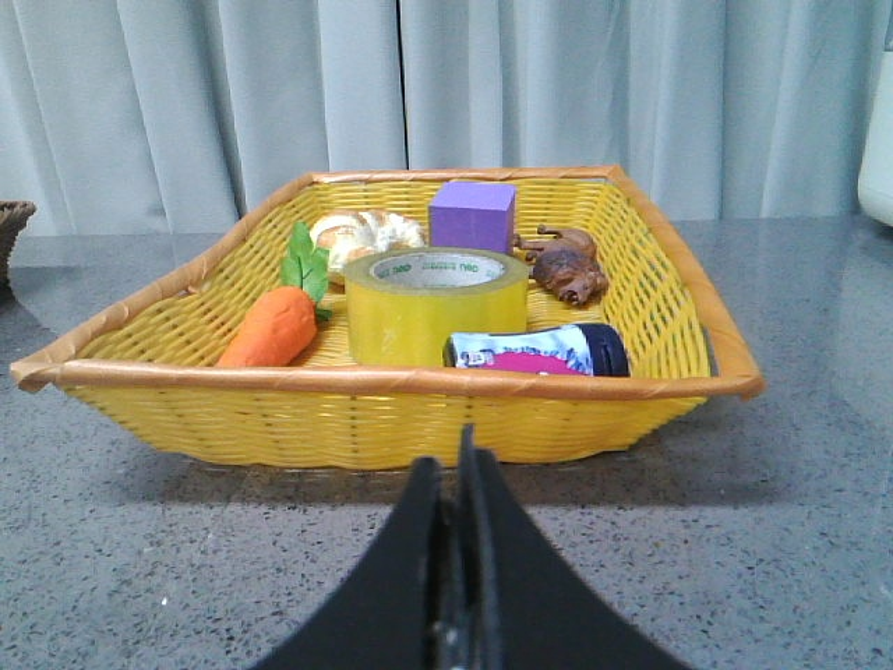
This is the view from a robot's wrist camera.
**How far forward, along the gripper's axis, is the smooth orange carrot from the tips of the jaws?**
0.266 m

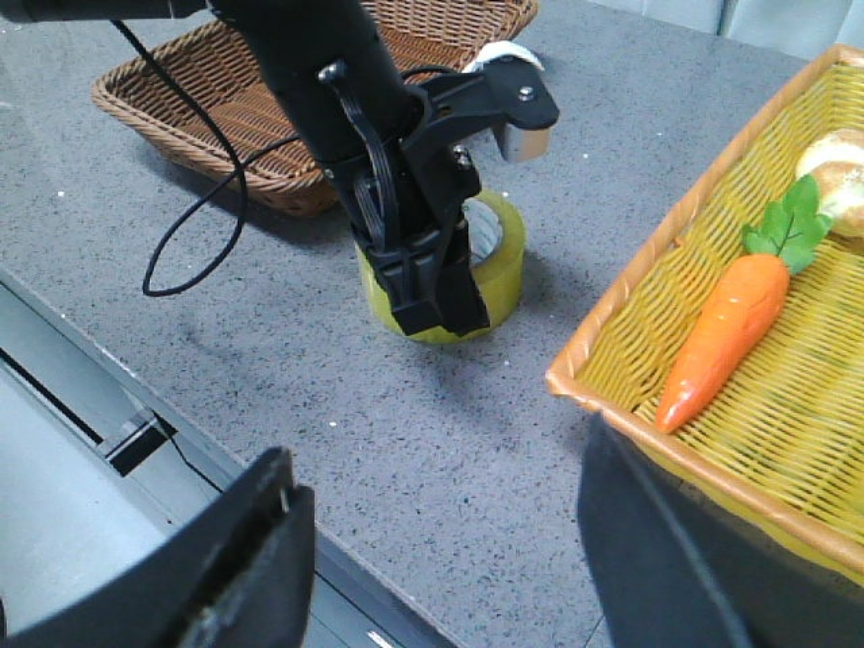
**How far forward, along the gripper's axis, is the tape at [496, 226] from the tips of the jaws?**
0.331 m

